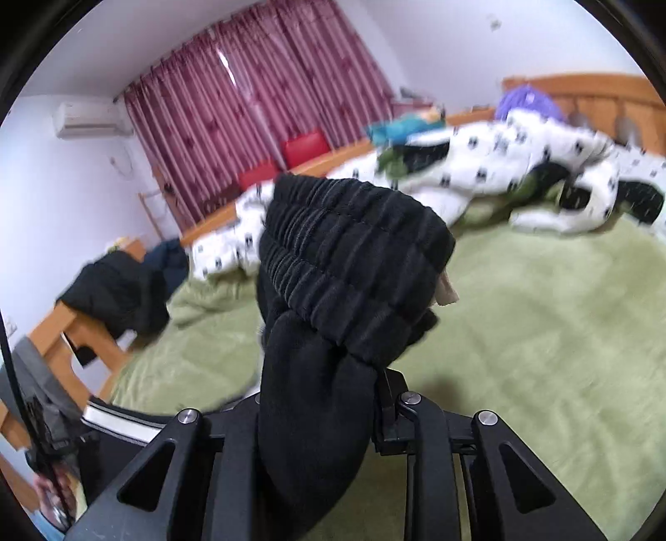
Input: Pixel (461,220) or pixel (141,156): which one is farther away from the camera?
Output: pixel (141,156)
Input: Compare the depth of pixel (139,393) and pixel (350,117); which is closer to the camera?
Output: pixel (139,393)
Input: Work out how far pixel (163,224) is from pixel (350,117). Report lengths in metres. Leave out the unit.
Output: 2.07
